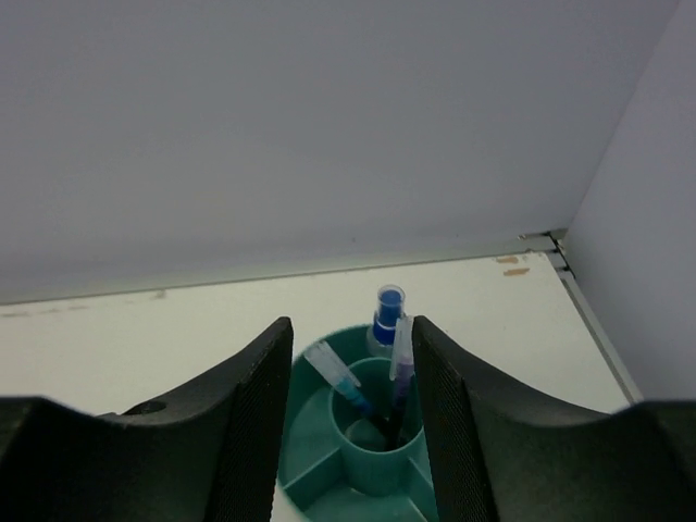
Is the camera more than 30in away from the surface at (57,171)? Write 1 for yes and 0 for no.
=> 0
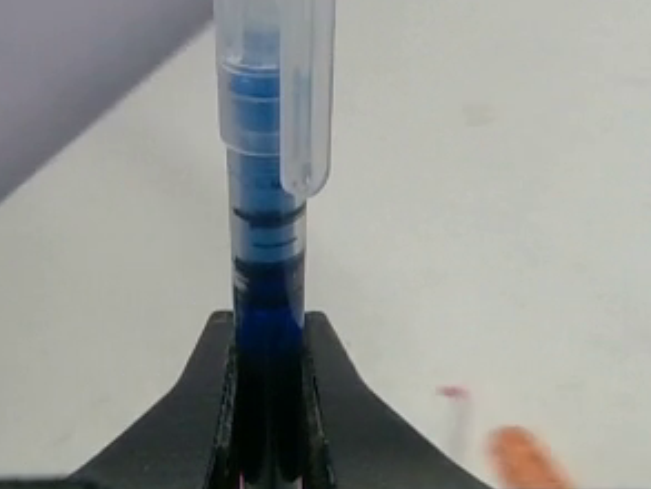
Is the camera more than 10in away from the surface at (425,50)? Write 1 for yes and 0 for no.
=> 1
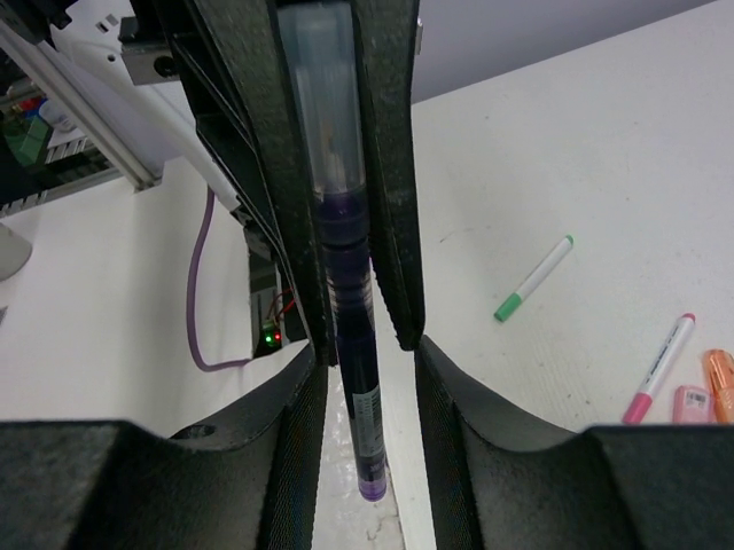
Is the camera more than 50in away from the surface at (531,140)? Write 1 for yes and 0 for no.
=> 0
